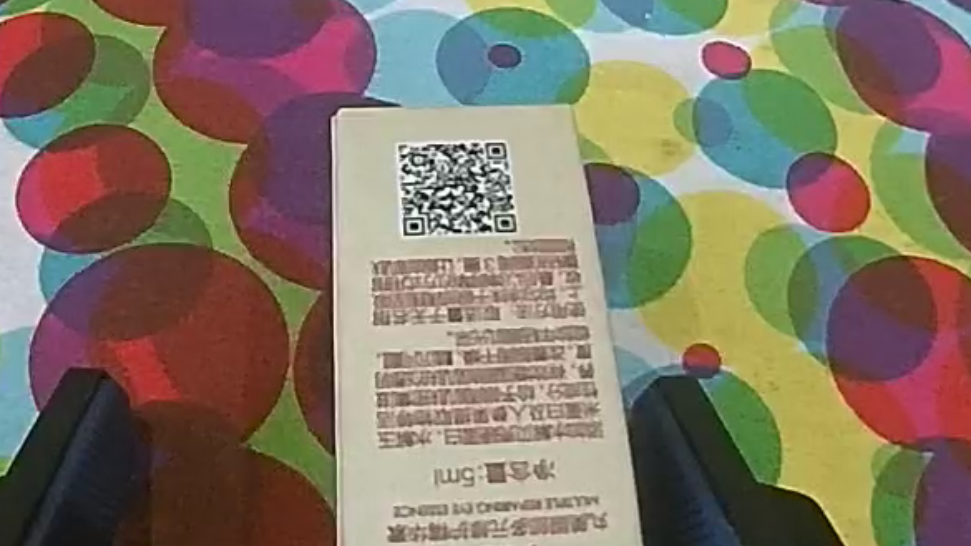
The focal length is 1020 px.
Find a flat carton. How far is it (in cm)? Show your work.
Position in the image: (485, 389)
Edge pixels: (333, 391), (620, 383)
Apparent size = sqrt((620 - 333)^2 + (391 - 383)^2) = 287 px
Actual size ≈ 2.8 cm
Depth = focal length * actual size / apparent size = 1020 * 2.8 / 287 = 10.0 cm
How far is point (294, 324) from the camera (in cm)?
13.6
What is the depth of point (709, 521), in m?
0.09
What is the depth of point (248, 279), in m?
0.14
